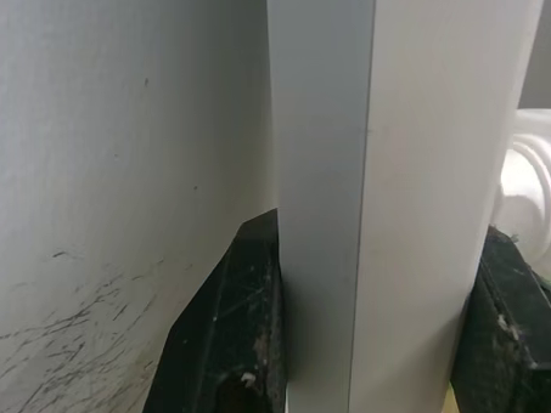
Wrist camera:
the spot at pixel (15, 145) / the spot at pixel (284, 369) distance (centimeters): 5.3
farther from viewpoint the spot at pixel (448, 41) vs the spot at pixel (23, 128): spot at pixel (23, 128)
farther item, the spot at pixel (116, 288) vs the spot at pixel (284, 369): spot at pixel (116, 288)
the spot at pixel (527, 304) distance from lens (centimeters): 6.1
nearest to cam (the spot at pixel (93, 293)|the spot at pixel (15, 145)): spot at pixel (15, 145)
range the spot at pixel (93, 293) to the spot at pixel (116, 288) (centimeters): 0.6
